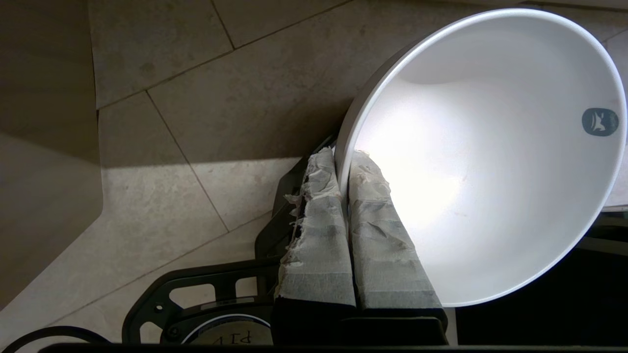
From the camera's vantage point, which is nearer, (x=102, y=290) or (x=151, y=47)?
(x=151, y=47)

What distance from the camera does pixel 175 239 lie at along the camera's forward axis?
66.8cm

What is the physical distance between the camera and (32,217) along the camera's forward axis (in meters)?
0.366

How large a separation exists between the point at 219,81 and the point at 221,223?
0.966 ft

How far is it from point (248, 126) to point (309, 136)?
13.2 cm

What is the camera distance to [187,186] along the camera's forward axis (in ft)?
2.125

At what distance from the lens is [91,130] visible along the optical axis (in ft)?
1.704

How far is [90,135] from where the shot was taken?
0.516 meters

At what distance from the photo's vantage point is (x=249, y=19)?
59.9 cm

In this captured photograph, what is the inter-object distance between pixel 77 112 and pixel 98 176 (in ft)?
0.420

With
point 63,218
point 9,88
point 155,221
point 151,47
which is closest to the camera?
point 9,88

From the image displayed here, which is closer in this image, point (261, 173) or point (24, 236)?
point (24, 236)

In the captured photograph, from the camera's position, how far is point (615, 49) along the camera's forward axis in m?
0.835

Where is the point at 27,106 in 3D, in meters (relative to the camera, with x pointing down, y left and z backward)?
(-0.085, 0.324, -0.352)

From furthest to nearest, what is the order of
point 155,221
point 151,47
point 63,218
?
point 155,221
point 151,47
point 63,218

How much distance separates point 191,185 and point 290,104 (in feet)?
0.859

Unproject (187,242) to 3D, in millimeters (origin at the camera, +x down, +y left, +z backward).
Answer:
(130, 272, -676)

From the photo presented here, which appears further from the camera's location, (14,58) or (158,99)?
(158,99)

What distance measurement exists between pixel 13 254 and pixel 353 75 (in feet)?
2.005

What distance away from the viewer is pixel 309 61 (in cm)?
64.7

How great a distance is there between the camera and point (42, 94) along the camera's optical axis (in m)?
0.381

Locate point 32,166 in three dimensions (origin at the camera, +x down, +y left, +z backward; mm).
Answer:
(-18, 329, -364)

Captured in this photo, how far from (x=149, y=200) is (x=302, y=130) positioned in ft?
1.124
